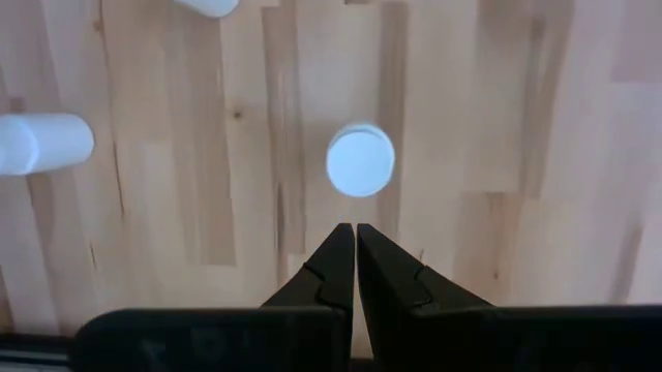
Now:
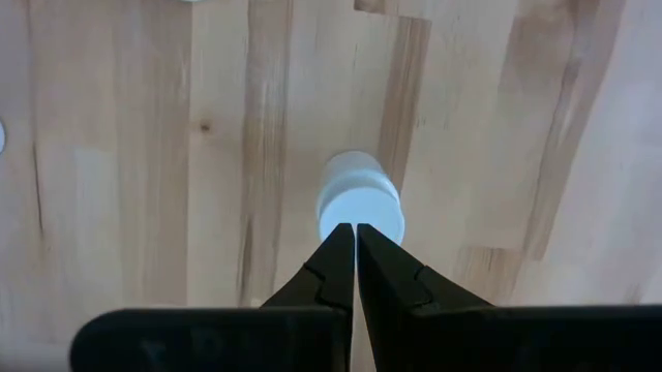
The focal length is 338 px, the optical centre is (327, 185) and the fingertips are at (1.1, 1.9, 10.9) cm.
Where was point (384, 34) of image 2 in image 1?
[371, 21]
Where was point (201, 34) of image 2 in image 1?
[228, 41]
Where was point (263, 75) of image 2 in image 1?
[278, 70]
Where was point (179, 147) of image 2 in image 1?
[219, 134]
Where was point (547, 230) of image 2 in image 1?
[540, 170]
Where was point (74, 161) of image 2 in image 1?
[143, 153]
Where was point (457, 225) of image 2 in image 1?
[456, 175]
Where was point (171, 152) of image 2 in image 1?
[213, 138]
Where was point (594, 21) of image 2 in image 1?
out of view
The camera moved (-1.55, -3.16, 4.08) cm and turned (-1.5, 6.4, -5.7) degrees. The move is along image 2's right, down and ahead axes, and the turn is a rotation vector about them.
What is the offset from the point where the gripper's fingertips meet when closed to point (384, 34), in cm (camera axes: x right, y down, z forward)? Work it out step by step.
Same point in image 1: (371, 21)
Lens distortion: small
Without the rotation = (371, 21) rotated by (1.5, -6.4, 5.7) degrees = (350, 15)
Parallax in x = 350 - 384 = -34 px
Pixels from centre = 350 - 327 = 23 px
Depth = (focal length * move right - pixels from centre * move ahead) / parallax = (338 * (-1.55) - 23 * 4.08) / (-34) = (-523.9 - 93.84) / (-34) = -617.74 / (-34) = 18.2 cm
Right of the camera = (x - centre x) * depth / focal length = (384 - 327) * 18.2 / 338 = 3.1 cm
Down from the camera = (y - centre y) * depth / focal length = (34 - 185) * 18.2 / 338 = -8.1 cm
Offset = (right, down, depth) - fingertips = (3.1, -8.1, 18.2) - (1.1, 1.9, 10.9) = (2.0, -10.0, 7.3) cm
Between the fingers? no
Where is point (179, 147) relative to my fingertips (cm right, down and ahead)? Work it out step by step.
Same point in image 1: (219, 134)
Lens distortion: small
Without the rotation = (219, 134) rotated by (1.5, -6.4, 5.7) degrees = (182, 110)
Parallax in y = 110 - 147 = -37 px
Pixels from centre = 110 - 185 = -75 px
Depth = (focal length * move down - pixels from centre * move ahead) / parallax = (338 * (-3.16) - (-75) * 4.08) / (-37) = (-1068.08 - (-306)) / (-37) = -762.08 / (-37) = 20.6 cm
Right of the camera = (x - centre x) * depth / focal length = (179 - 327) * 20.6 / 338 = -9.0 cm
Down from the camera = (y - centre y) * depth / focal length = (147 - 185) * 20.6 / 338 = -2.3 cm
Offset = (right, down, depth) - fingertips = (-9.0, -2.3, 20.6) - (1.1, 1.9, 10.9) = (-10.1, -4.2, 9.7) cm
Between the fingers? no
